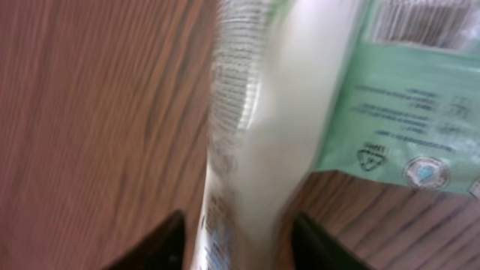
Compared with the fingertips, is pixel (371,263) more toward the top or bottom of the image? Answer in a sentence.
Pixel (371,263) is closer to the bottom edge than the fingertips.
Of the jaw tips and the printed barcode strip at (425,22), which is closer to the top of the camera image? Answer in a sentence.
The printed barcode strip at (425,22) is nearer the top of the camera image than the jaw tips.
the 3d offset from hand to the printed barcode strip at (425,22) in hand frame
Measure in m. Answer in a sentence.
For the jaws to reach the printed barcode strip at (425,22), they need to travel 0.073 m to the right, 0.072 m up and 0.032 m forward.
